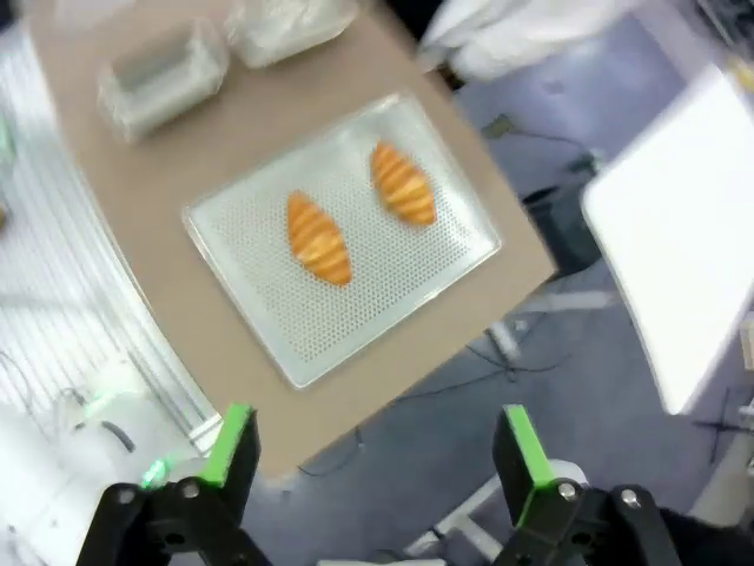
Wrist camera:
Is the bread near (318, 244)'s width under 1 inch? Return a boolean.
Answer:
false
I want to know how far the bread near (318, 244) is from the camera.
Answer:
Roughly 57.3 centimeters.
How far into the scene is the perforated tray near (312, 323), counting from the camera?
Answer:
Roughly 60.8 centimeters.
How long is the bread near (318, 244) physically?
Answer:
It measures roughly 12.8 centimeters.
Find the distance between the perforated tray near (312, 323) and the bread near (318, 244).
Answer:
11.5 centimeters
